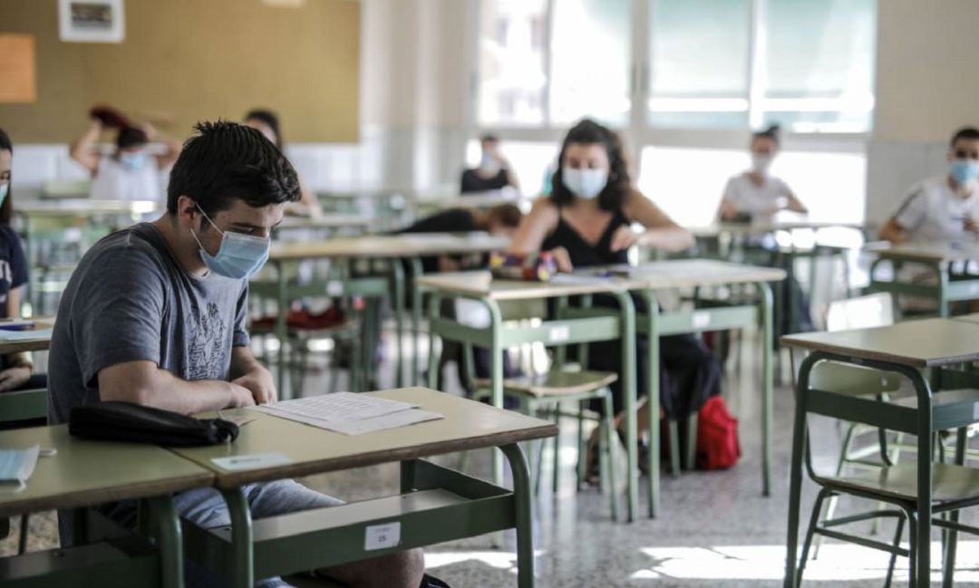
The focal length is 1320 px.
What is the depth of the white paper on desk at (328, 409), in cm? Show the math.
Edges: (261, 410), (408, 403)
True size: about 27.8 cm
Apparent size = sqrt((408 - 261)^2 + (410 - 403)^2) = 147 px
Depth = focal length * true size / apparent size = 1320 * 27.8 / 147 = 249.6 cm
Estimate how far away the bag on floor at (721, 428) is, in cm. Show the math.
Edges: (719, 394), (718, 470)
True size: about 29.6 cm
Apparent size = sqrt((719 - 718)^2 + (470 - 394)^2) = 76 px
Depth = focal length * true size / apparent size = 1320 * 29.6 / 76 = 514.1 cm
